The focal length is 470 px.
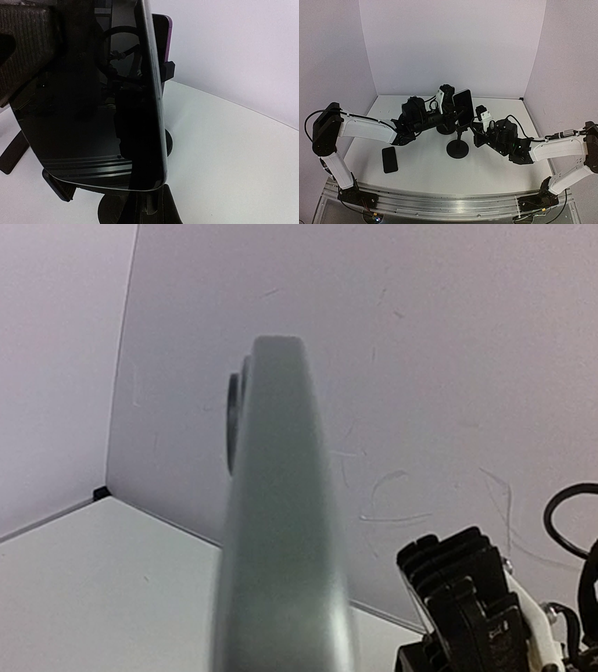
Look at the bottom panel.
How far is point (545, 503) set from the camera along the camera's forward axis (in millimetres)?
541

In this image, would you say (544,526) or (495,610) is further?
(544,526)

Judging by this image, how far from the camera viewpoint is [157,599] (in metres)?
0.54

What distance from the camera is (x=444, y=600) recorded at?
4.17 inches

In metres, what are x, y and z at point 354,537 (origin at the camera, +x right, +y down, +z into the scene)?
(0.077, 0.122, 0.642)

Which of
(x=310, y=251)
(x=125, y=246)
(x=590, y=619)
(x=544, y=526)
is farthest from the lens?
(x=125, y=246)

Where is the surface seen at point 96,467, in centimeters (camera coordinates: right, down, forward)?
(-34.7, 3.0, 75.8)

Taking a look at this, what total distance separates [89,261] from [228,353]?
0.821 feet

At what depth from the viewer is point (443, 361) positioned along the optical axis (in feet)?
1.84

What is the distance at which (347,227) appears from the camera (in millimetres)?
566

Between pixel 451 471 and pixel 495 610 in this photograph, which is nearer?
pixel 495 610

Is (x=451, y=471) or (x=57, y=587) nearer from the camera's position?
(x=57, y=587)

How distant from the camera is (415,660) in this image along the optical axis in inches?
6.75

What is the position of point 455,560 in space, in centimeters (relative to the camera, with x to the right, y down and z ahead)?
(4.1, 2.8, 11.5)

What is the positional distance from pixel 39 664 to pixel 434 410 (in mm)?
536

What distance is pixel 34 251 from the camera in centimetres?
50.8

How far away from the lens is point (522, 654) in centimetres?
11.2

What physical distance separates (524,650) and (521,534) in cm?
50.4

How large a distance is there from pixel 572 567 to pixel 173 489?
605mm

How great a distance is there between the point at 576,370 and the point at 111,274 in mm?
661

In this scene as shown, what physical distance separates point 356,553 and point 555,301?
1.394 feet

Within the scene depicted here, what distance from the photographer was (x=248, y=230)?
61.4 centimetres

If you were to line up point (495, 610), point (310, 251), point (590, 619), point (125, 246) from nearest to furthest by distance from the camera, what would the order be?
point (495, 610) < point (590, 619) < point (310, 251) < point (125, 246)
